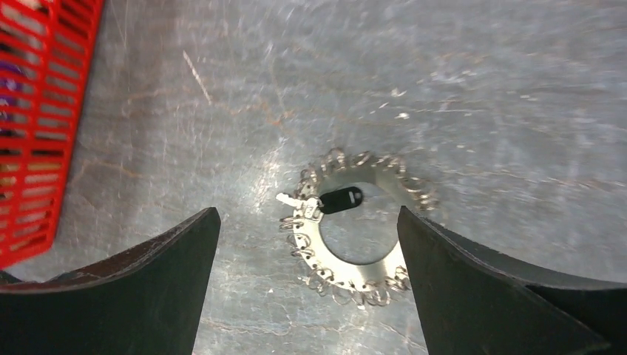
Query: If I wanted my jaws lined up with the red plastic basket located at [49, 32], how far would I slide sideways?
Result: Left by 25.4 cm
Query: Forward distance along the gripper's pointing direction, fingertips to the red plastic basket?
Result: Approx. 22.8 cm
